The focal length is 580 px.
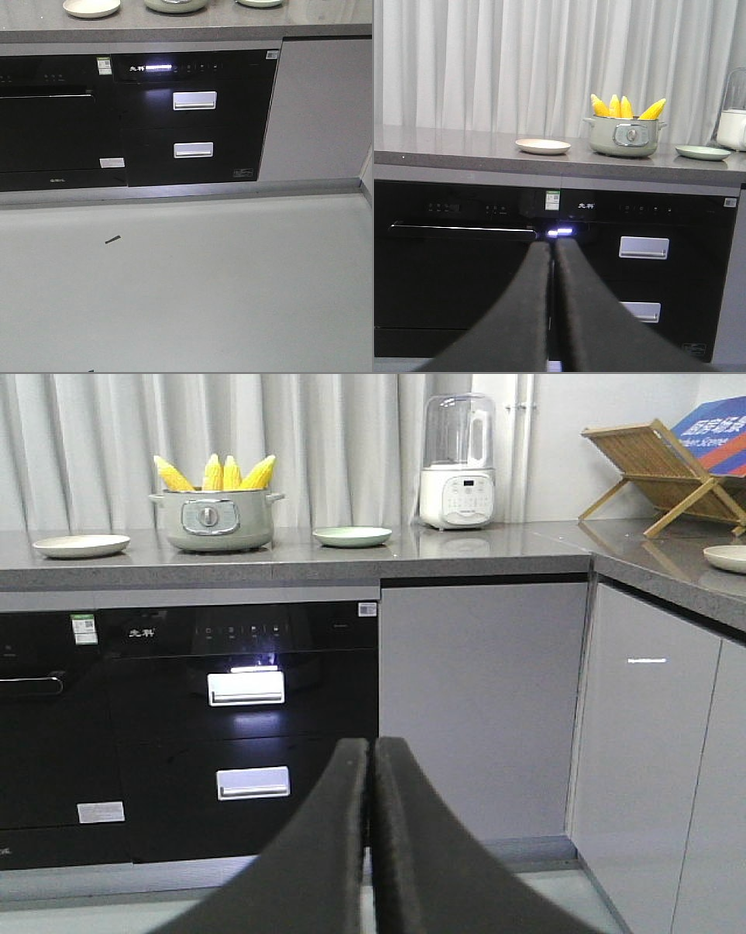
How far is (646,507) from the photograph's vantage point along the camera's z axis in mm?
1833

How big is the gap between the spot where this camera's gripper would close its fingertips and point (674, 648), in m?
0.981

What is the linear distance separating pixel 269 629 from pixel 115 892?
756 millimetres

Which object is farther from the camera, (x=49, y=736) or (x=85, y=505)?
(x=85, y=505)

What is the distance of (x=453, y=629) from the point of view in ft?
4.120

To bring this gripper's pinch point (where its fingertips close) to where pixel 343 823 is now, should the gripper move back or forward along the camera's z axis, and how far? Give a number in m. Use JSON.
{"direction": "back", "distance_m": 0.037}

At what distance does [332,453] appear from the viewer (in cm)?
170.4

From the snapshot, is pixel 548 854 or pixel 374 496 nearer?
pixel 548 854

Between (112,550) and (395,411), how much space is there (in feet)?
2.937

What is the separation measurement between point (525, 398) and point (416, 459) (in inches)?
13.95

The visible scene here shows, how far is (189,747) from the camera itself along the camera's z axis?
129.0 cm

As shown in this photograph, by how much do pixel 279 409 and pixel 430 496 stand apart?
513 millimetres

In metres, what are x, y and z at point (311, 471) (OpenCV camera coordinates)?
(-0.184, -0.494, 1.728)

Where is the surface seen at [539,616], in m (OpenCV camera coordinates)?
(0.363, -0.046, 1.264)

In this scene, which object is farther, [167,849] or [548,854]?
[548,854]

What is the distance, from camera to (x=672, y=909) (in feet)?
3.287

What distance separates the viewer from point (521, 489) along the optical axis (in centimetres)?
177.2

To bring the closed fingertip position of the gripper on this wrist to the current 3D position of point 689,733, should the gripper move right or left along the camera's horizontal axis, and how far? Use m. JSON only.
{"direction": "right", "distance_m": 0.507}

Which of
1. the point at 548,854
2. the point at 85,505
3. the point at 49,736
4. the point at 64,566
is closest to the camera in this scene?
the point at 64,566

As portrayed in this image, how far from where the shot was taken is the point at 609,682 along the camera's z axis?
3.909ft

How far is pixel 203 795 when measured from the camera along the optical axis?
52.38 inches

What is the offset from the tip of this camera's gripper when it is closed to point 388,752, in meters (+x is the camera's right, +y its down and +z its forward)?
(0.003, -0.008, -0.011)

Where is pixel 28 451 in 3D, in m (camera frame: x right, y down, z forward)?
(-0.969, -0.523, 1.643)

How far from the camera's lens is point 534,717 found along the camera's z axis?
4.394ft

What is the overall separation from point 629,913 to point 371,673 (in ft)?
2.295

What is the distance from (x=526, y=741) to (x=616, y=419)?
3.440ft

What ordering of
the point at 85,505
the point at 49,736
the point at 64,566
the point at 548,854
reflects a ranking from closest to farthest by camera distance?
the point at 64,566 → the point at 49,736 → the point at 548,854 → the point at 85,505
